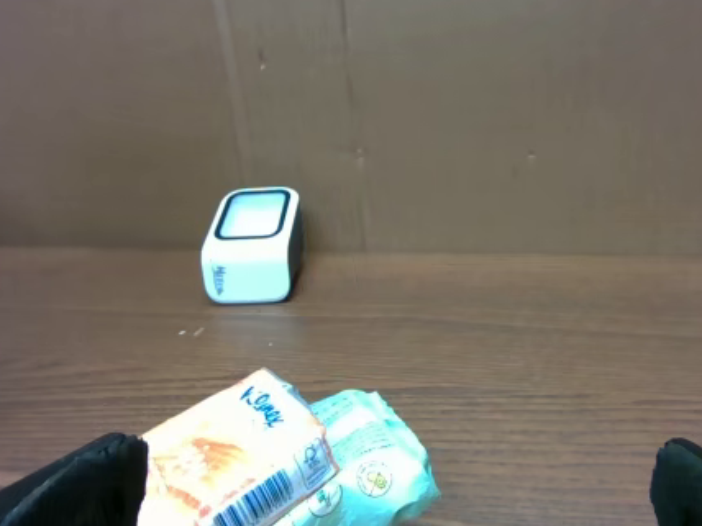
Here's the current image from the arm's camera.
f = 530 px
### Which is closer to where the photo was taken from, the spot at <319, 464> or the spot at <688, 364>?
the spot at <319, 464>

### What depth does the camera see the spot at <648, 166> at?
53.3 centimetres

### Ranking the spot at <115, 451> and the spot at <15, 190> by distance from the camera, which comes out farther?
the spot at <15, 190>

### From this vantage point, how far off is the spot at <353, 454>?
19.7 centimetres

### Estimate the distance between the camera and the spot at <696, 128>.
50.5 centimetres

